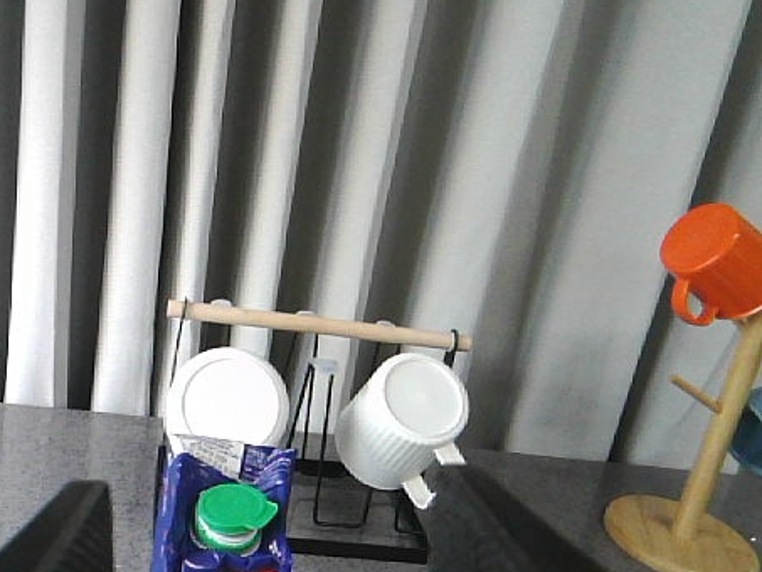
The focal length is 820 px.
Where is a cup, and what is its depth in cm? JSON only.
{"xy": [722, 261], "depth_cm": 63.2}
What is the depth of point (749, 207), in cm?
82.3
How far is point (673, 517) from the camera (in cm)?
78.5
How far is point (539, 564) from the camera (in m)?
0.088
